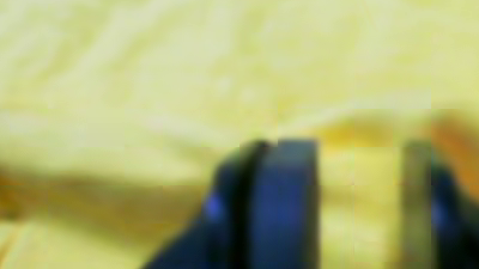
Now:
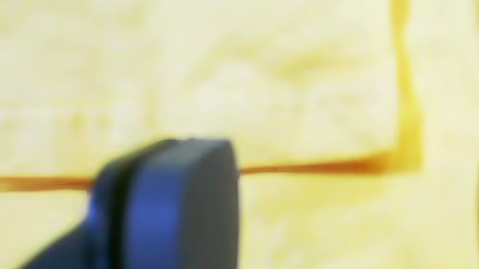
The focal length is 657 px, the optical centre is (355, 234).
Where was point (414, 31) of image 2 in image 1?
out of view
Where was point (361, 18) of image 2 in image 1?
out of view
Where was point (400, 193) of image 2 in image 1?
out of view
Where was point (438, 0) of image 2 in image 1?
out of view
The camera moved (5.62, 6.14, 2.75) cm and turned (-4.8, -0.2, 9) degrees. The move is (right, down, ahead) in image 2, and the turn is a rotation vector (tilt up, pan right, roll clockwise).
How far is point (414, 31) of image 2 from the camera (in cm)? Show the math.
Same point in image 1: out of view, so can't triangulate
Depth by eye: about 15.9 cm
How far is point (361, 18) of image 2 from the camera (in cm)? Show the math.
Same point in image 1: out of view, so can't triangulate
Depth by eye: about 16.1 cm
